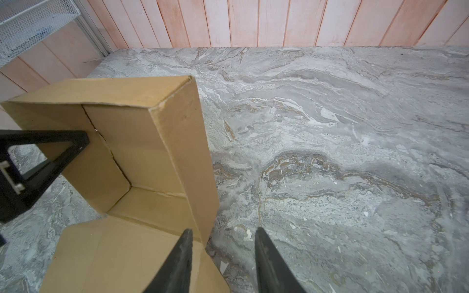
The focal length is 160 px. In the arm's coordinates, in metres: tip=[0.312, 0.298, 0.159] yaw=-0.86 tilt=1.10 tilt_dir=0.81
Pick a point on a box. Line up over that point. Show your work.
Box: at (122, 163)
Going straight down, the gripper lands at: (242, 254)
Offset right in the picture ≈ -0.148 m
Offset up in the picture ≈ 0.097 m
Picture right, in the arm's axes = (cos(yaw), sin(yaw)) = (cos(-0.86), sin(-0.86)) = (0.652, -0.758)
Picture up, in the arm's axes = (-sin(yaw), cos(yaw)) = (0.758, 0.652)
Move = offset right × picture right + offset up × picture up = -0.148 × (0.652, -0.758) + 0.097 × (0.758, 0.652) = (-0.023, 0.175) m
Target = tip + move = (0.312, 0.298) + (-0.023, 0.175) = (0.289, 0.473) m
Length of the move = √((-0.023)² + 0.175²) = 0.177 m
Lined up to begin with (within 0.02 m)? 0.177 ≥ 0.02, so no
